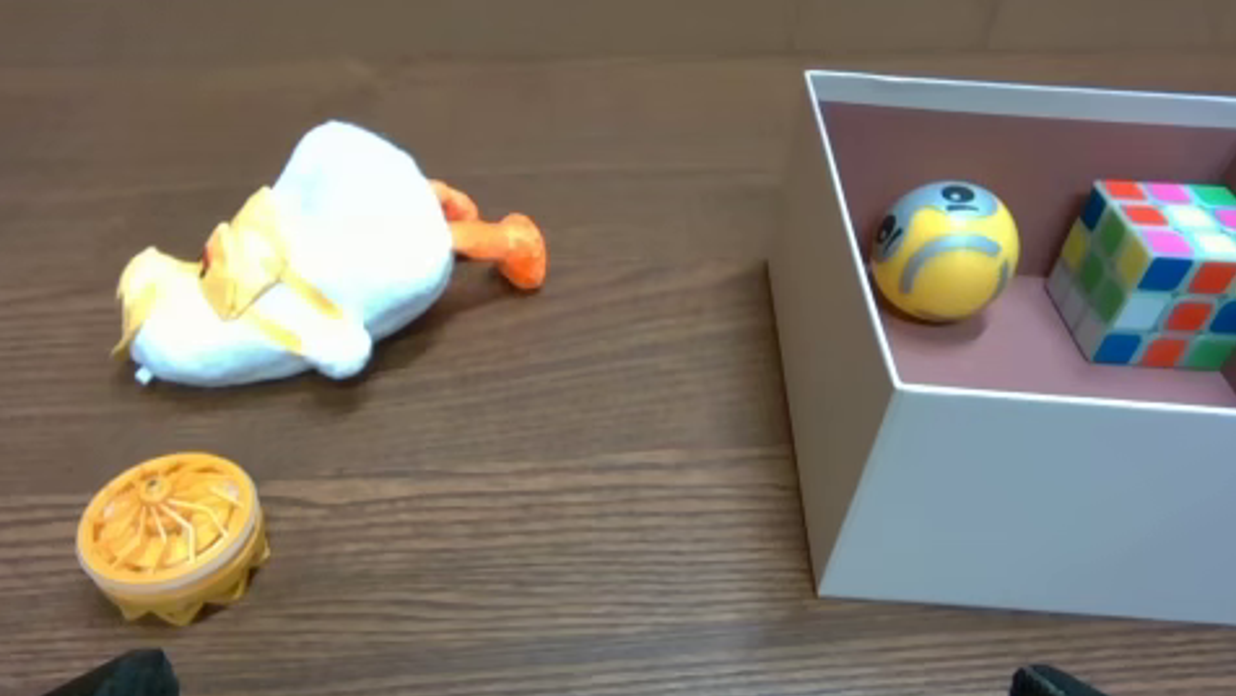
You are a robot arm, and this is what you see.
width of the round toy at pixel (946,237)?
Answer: Approx. 5.7 cm
